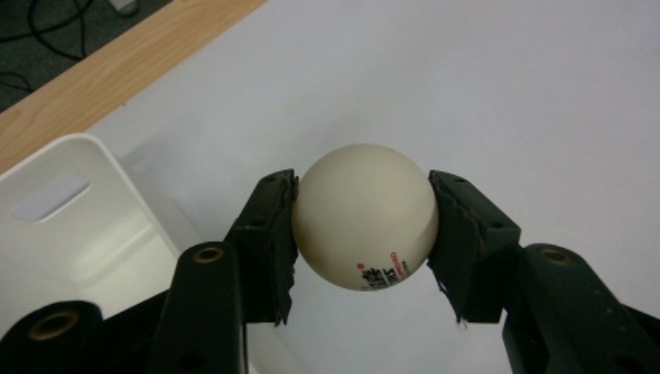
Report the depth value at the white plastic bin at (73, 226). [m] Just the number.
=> 0.228
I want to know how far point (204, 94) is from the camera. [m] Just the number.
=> 0.304
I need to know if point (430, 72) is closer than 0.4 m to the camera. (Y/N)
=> Y
